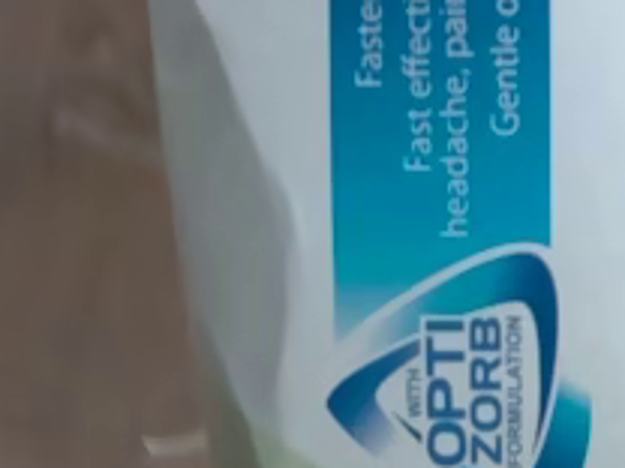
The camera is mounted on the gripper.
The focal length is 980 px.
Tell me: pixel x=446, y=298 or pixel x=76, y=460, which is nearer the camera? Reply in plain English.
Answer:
Closer: pixel x=446, y=298
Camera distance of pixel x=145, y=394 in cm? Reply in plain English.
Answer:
It's about 29.3 cm away.
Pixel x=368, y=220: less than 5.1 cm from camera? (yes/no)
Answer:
no
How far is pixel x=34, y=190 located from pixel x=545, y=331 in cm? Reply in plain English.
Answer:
About 22.9 cm, straight-line.
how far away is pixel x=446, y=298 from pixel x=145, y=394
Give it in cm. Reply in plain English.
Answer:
Roughly 23.6 cm.
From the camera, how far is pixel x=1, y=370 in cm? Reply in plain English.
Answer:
That's 28.9 cm.
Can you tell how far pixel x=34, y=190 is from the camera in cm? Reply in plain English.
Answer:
Close to 27.6 cm.
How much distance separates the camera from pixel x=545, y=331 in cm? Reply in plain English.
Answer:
Depth: 6.5 cm.
